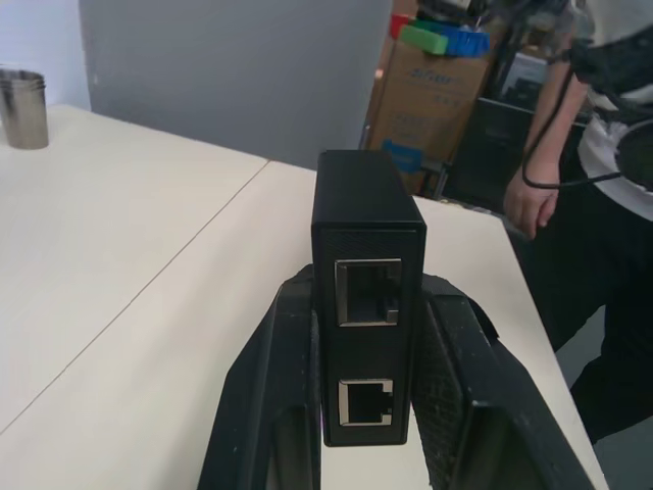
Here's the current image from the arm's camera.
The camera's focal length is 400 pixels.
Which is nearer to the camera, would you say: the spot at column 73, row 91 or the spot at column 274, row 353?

spot at column 274, row 353

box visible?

Yes

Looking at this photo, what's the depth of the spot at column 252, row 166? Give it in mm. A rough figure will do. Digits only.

658

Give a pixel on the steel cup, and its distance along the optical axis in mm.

column 23, row 107, 553 millimetres

